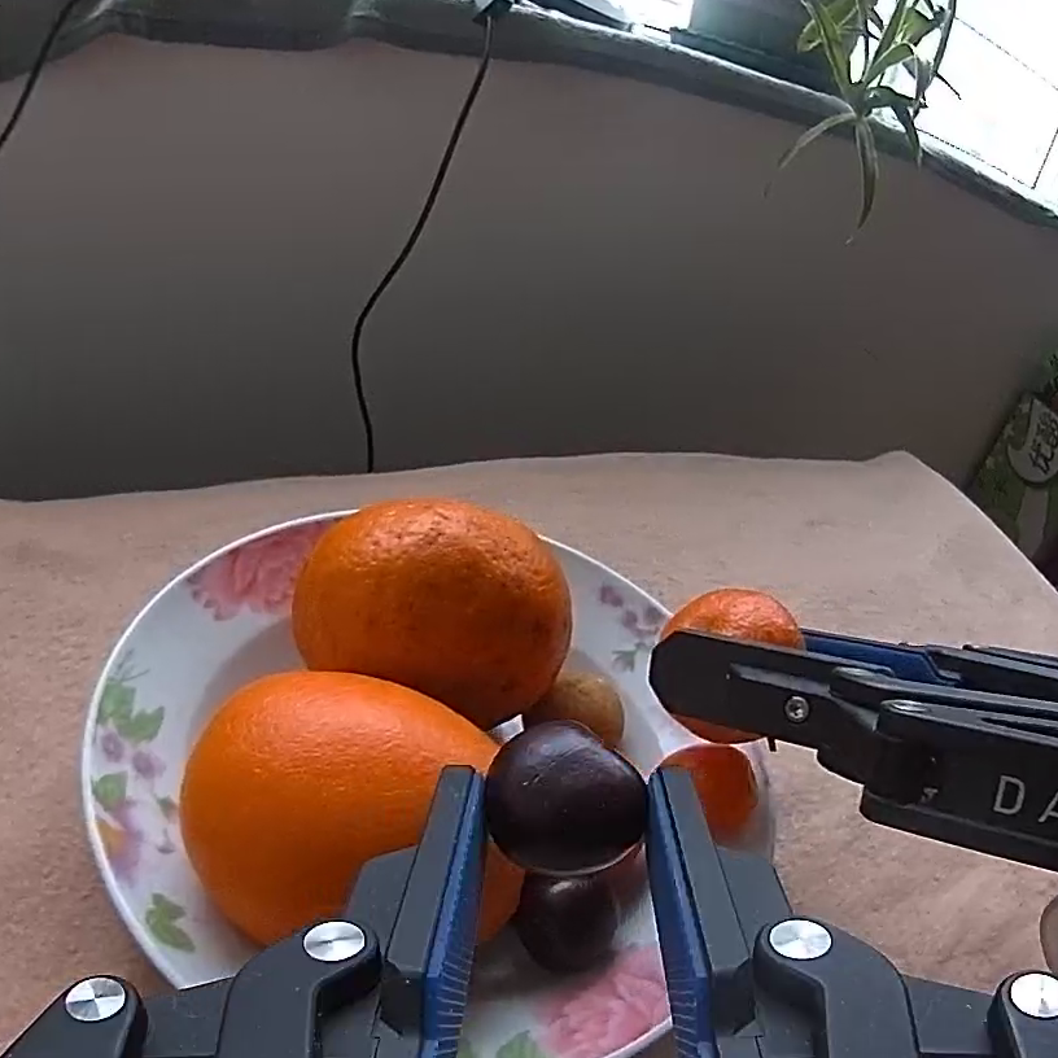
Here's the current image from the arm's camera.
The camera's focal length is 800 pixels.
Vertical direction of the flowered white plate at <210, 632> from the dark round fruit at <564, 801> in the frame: up
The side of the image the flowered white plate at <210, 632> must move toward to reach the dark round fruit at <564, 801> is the right.
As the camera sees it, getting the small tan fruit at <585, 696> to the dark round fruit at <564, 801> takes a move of 6 mm to the left, 1 mm down and 107 mm back.
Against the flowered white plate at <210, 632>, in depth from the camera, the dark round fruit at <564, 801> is closer.
